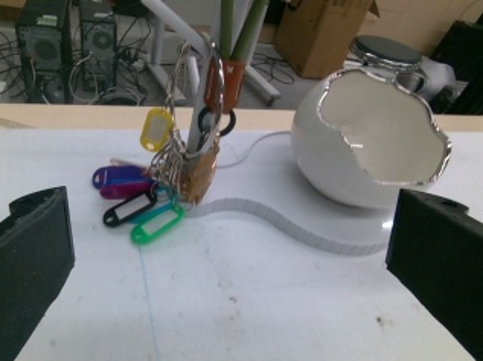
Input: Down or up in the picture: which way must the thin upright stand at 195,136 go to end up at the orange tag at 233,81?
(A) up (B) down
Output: A
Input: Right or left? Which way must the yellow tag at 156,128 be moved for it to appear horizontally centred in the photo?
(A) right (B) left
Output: A
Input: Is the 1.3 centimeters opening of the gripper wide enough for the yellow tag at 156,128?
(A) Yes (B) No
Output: B
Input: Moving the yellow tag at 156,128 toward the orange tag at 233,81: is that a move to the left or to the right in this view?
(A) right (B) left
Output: A
